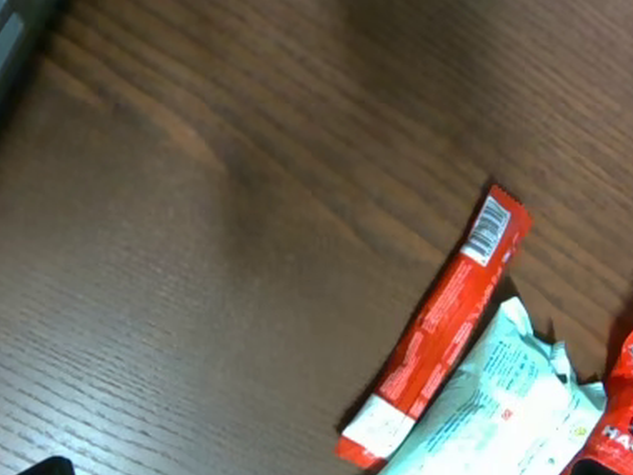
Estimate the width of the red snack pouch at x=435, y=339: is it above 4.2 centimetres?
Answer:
no
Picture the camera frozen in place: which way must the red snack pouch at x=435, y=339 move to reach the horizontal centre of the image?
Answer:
left
